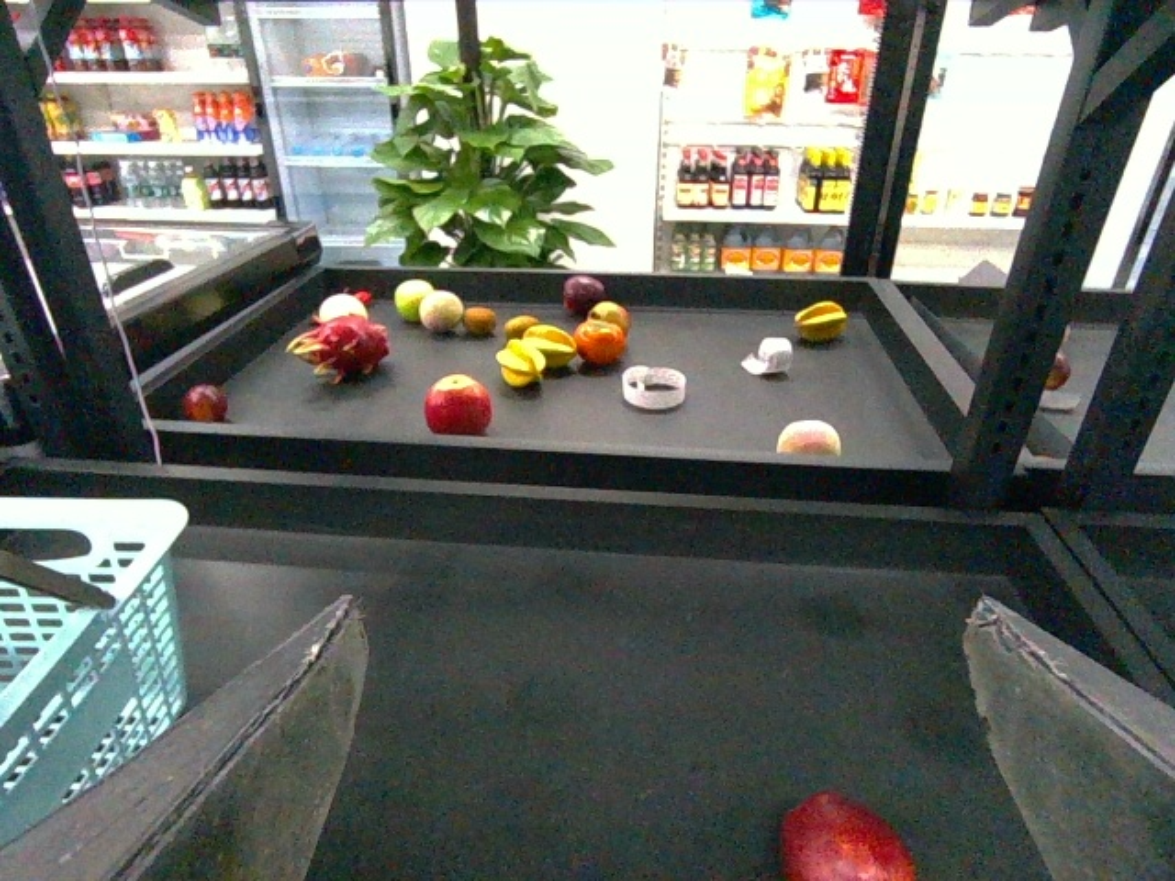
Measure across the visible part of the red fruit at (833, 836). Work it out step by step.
True size: about 7.4 cm
Edges: (781, 836), (896, 836)
Apparent size = 896 - 781 = 115 px
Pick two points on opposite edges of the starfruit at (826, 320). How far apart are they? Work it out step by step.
True size: about 8.8 cm
Edges: (799, 334), (843, 312)
Apparent size = sqrt((843 - 799)^2 + (334 - 312)^2) = 49 px
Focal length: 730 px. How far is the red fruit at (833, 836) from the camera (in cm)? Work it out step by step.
Depth = focal length * true size / apparent size = 730 * 7.4 / 115 = 47.0 cm
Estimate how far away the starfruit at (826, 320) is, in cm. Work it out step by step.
Depth = focal length * true size / apparent size = 730 * 8.8 / 49 = 131.1 cm
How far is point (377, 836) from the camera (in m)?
0.53
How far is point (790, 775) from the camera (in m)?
0.57
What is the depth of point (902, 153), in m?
1.66
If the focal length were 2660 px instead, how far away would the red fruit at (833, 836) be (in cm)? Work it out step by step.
Depth = focal length * true size / apparent size = 2660 * 7.4 / 115 = 171.2 cm
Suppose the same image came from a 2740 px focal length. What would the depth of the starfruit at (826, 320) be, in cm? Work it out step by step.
Depth = focal length * true size / apparent size = 2740 * 8.8 / 49 = 492.1 cm
